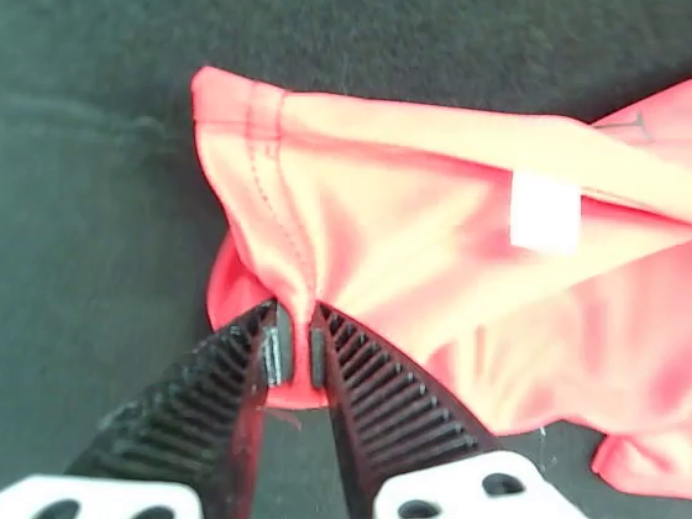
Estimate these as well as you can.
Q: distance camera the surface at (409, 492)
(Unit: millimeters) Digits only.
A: 79
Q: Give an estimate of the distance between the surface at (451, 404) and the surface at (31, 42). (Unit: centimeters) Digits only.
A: 14
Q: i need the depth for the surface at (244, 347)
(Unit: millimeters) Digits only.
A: 114
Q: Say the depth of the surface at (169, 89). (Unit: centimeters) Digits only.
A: 16
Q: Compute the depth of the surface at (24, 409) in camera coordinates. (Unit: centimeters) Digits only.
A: 22
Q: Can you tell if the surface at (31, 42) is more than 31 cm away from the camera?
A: no
